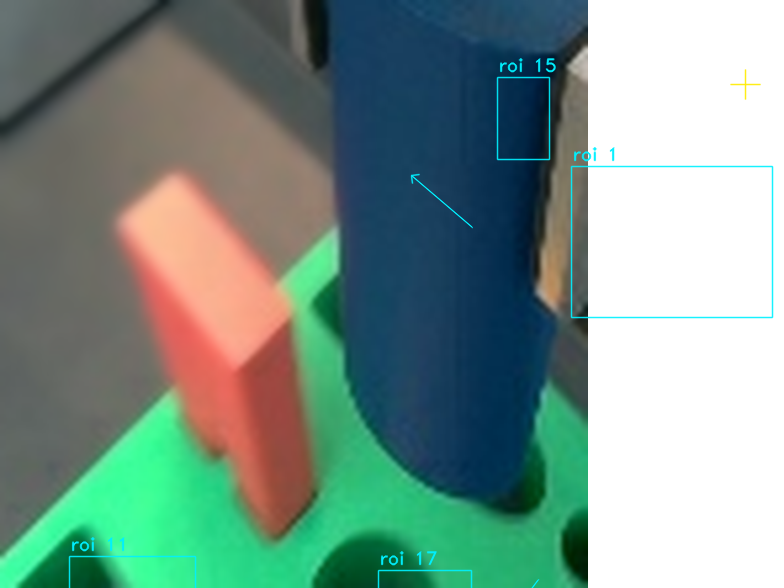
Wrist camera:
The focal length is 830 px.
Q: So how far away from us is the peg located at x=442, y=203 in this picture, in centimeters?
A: 13.5
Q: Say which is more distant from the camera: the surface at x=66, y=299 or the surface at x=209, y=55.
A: surface at x=209, y=55
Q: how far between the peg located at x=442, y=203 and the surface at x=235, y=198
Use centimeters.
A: 35.5
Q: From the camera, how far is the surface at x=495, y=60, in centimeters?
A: 11.5
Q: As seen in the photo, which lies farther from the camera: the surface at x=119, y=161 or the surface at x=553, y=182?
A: surface at x=119, y=161
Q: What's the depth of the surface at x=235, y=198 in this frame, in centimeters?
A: 48.4
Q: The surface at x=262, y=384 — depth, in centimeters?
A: 27.3
